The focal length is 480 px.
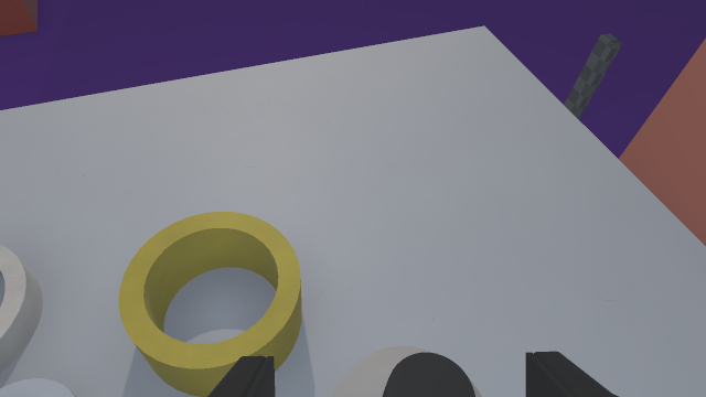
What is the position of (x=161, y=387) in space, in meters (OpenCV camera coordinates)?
(-0.114, 0.113, 0.284)

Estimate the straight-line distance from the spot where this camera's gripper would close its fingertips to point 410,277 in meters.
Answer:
0.188

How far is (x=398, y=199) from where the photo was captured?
1.276 ft

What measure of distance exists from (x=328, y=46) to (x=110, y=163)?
165.0cm

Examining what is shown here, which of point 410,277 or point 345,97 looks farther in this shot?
point 345,97

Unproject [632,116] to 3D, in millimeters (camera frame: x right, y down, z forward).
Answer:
(1048, -308, 1784)

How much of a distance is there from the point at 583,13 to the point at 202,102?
2314mm

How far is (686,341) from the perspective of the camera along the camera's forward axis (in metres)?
0.327

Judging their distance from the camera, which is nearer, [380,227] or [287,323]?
[287,323]

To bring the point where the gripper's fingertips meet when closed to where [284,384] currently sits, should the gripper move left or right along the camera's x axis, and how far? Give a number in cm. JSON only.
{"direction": "left", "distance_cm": 5.7}

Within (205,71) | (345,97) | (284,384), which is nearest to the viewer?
(284,384)

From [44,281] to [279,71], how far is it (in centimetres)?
28.1

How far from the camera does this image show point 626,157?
1573 mm

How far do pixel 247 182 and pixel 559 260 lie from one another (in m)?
0.252

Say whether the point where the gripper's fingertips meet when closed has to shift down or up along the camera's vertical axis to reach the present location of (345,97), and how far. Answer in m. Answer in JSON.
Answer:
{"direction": "up", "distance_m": 0.159}

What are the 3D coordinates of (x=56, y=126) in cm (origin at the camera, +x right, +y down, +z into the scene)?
(-25.7, -6.3, 41.4)

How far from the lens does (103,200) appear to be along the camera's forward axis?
0.367 meters

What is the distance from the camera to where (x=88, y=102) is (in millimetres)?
436

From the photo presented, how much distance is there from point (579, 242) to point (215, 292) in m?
0.278

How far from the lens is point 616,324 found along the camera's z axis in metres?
0.331

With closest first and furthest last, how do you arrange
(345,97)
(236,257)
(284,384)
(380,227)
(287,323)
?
(287,323), (284,384), (236,257), (380,227), (345,97)

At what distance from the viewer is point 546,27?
214.7 centimetres

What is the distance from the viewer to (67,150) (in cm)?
39.7

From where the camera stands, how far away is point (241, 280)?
33.2cm

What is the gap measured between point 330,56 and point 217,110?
139 millimetres

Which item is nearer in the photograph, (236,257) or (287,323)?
(287,323)

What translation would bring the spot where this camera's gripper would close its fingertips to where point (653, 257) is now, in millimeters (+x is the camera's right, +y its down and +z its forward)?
(218, -14, 212)
